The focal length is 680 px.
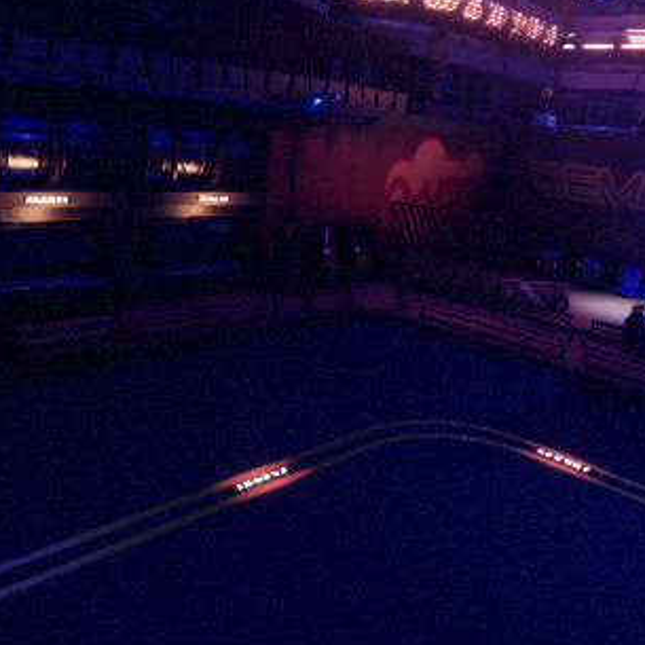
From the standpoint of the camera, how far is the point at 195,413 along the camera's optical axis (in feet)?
43.4

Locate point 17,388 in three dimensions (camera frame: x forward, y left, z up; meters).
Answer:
(13.80, 6.09, -1.40)

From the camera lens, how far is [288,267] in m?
23.0

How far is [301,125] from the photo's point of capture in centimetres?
2122

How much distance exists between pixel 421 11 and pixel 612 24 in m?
11.1

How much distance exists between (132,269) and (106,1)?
7.01 metres

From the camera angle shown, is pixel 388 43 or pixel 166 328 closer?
pixel 166 328

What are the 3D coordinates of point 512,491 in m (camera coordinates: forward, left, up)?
(11.02, -3.22, -2.89)

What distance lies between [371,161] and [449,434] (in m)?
15.0

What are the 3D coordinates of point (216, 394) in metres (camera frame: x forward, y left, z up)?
(14.24, 2.20, -1.59)

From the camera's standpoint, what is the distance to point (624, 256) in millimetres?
28335

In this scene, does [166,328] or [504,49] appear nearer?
[166,328]

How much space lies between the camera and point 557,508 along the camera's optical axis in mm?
10573

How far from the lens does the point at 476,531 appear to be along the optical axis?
9739mm

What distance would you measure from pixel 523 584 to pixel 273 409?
6526 millimetres

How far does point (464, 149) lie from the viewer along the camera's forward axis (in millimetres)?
29748

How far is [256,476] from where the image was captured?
35.8ft

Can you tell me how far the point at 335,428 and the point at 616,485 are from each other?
5.23 metres

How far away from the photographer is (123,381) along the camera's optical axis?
14.6 metres

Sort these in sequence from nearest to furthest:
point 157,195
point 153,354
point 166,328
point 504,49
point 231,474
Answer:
1. point 231,474
2. point 153,354
3. point 166,328
4. point 157,195
5. point 504,49

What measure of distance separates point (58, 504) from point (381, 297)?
49.8 ft

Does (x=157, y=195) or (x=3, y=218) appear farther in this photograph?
(x=157, y=195)

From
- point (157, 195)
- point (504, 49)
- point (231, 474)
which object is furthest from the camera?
point (504, 49)
